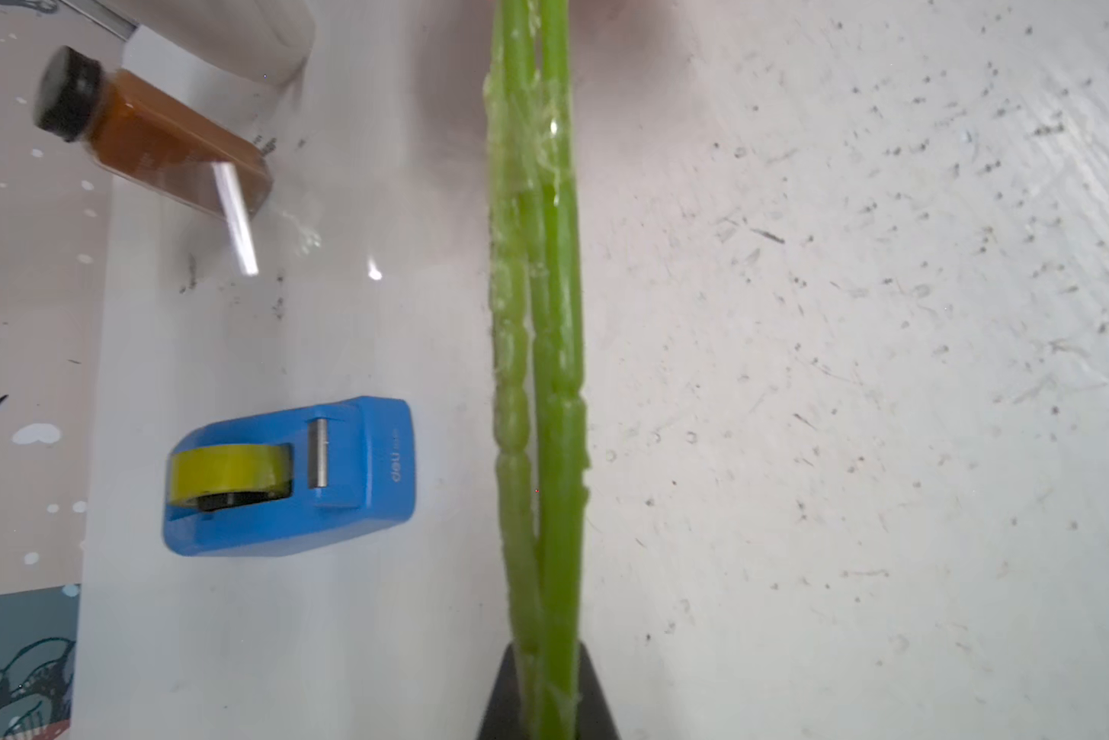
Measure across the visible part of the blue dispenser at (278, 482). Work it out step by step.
Actual size ≈ 10.4 cm
Opposite edges: (165, 503), (414, 459)
Size in pixels = √((414 − 165)² + (503 − 459)²) = 253 px
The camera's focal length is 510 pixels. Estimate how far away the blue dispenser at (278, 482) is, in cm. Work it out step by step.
Distance = focal length × actual size ÷ size in pixels = 510 × 10.4 ÷ 253 = 21.0 cm
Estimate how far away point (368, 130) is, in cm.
29.7
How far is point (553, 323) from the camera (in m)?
0.07
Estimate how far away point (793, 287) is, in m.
0.16
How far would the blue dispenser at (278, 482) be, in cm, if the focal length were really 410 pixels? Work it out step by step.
Distance = focal length × actual size ÷ size in pixels = 410 × 10.4 ÷ 253 = 16.9 cm
